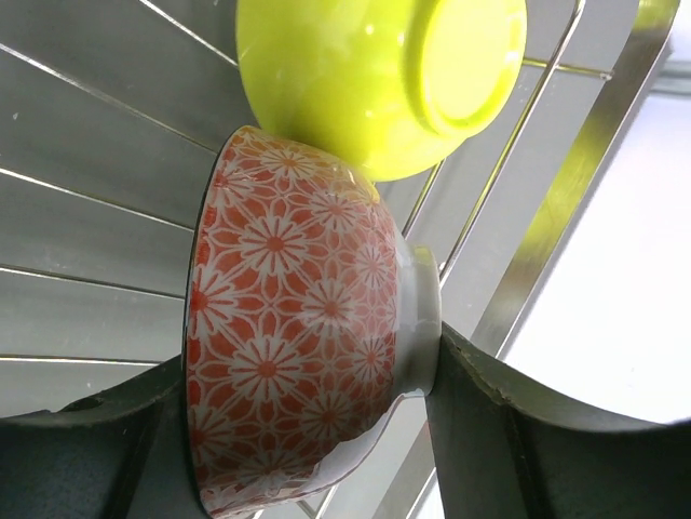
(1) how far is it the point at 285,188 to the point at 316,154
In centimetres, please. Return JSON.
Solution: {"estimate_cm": 2.3}
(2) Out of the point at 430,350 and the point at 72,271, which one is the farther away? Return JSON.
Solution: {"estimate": "point at 72,271"}
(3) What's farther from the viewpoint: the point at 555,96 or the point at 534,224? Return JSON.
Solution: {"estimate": "point at 555,96"}
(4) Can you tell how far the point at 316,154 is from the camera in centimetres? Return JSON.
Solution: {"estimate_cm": 11.4}
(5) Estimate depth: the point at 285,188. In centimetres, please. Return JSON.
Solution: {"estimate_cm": 9.6}
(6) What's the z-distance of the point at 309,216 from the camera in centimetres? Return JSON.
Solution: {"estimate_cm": 9.4}
